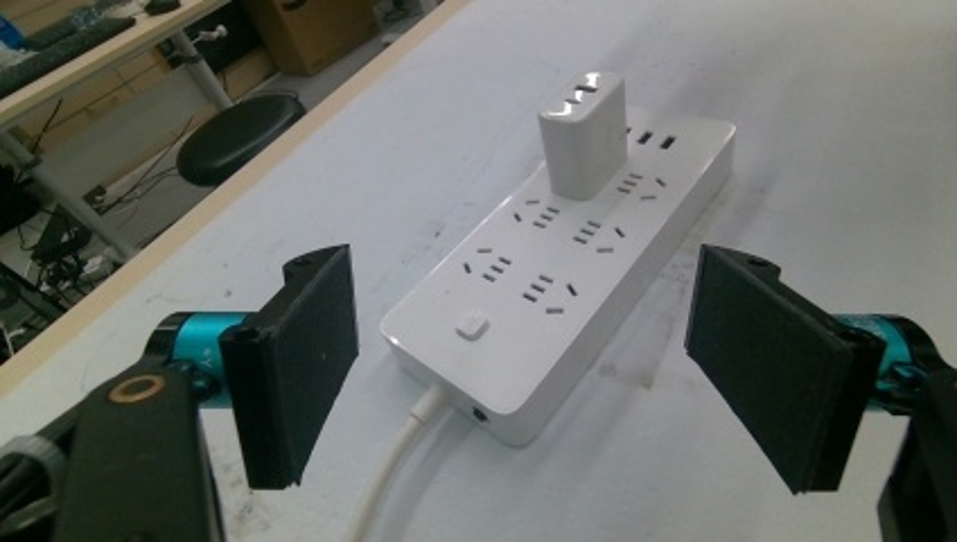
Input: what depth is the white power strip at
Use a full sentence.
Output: The camera is separated from the white power strip by 21.8 centimetres.
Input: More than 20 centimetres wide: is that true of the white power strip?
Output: no
